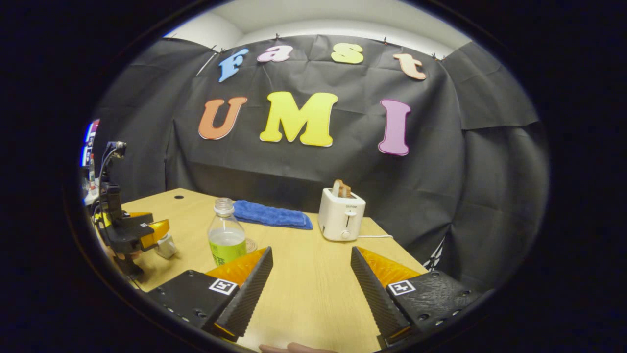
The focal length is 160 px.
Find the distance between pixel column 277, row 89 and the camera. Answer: Approximately 719 millimetres
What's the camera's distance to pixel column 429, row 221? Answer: Approximately 624 millimetres
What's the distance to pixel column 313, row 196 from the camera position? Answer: Approximately 724 millimetres
